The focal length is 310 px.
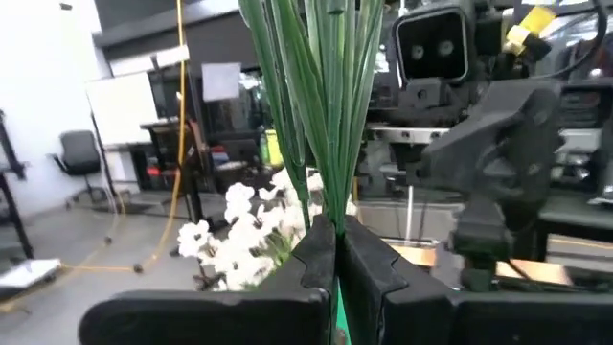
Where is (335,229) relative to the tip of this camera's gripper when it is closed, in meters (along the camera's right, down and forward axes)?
(-0.003, -0.003, -0.019)

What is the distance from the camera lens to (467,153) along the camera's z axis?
12.7 cm

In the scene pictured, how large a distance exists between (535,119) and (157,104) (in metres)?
3.735

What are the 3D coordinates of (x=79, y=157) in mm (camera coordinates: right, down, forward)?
(-2929, -226, 3898)

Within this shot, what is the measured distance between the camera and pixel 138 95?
3367 millimetres

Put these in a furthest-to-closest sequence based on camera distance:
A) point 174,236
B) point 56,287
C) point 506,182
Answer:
point 174,236 → point 56,287 → point 506,182

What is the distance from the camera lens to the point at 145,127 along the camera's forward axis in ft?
7.177

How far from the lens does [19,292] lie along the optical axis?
2084 mm

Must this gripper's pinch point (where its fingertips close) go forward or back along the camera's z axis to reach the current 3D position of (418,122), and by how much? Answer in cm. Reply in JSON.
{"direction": "forward", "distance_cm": 9.0}

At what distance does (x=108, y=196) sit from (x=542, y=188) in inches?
182.70

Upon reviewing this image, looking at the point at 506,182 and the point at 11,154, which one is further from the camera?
the point at 11,154

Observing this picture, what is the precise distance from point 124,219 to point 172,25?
2.190 metres

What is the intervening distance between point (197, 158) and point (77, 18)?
3131mm

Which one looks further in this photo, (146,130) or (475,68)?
(146,130)

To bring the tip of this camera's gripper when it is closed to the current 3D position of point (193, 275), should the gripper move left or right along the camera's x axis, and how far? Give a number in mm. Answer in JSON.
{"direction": "left", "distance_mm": 839}

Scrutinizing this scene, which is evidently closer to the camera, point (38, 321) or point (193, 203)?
point (38, 321)

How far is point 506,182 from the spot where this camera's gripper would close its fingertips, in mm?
92

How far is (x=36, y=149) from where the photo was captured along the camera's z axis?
356.3 cm

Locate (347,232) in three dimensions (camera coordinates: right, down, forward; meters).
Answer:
(0.011, 0.016, 0.088)

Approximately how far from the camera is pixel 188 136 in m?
2.024

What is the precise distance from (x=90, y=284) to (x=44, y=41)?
2.985 meters

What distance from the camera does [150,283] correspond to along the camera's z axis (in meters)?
2.158

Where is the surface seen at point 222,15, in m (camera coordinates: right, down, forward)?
(-0.922, -1.692, 3.266)

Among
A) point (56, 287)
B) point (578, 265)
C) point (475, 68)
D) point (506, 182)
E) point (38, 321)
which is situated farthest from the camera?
point (56, 287)

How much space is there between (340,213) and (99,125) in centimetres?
443.6

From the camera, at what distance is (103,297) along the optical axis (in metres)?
2.026

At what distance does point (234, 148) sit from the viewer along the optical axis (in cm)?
234.5
